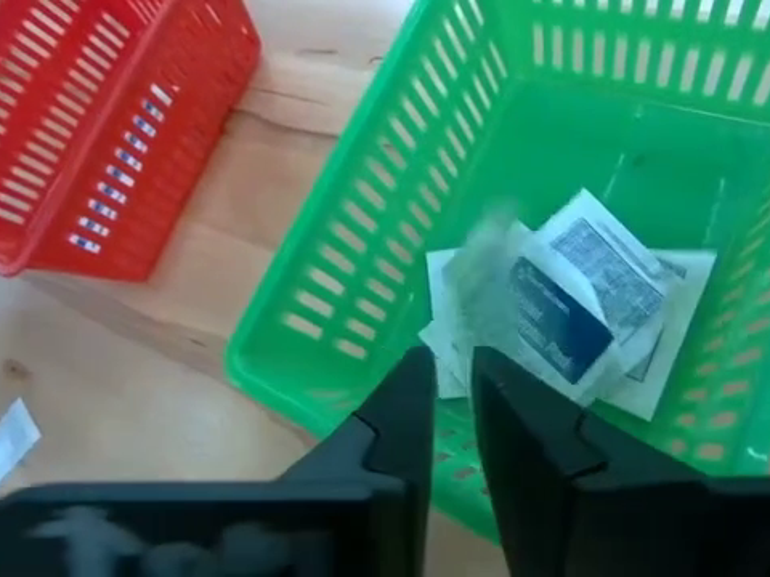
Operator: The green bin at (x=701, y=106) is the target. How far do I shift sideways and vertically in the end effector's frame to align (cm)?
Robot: right 8.0, up 5.2
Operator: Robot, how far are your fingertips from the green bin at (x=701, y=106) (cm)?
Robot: 12.2
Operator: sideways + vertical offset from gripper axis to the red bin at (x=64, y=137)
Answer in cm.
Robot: left 18.5, up 3.5
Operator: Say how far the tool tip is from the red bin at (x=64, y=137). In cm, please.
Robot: 25.7
